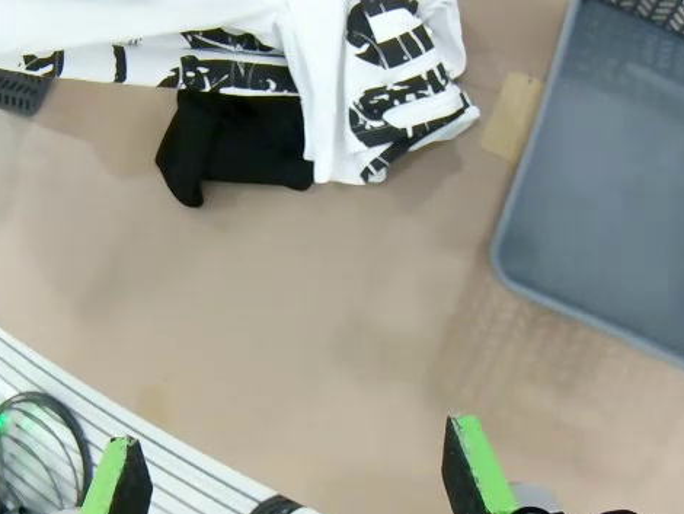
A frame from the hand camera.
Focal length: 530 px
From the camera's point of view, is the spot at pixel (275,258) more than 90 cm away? No.
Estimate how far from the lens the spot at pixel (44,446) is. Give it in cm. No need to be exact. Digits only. 69
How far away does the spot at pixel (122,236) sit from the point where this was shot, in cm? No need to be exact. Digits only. 52
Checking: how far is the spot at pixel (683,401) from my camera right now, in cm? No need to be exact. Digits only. 39
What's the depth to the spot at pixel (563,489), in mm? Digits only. 411
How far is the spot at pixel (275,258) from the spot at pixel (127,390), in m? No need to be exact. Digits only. 0.21
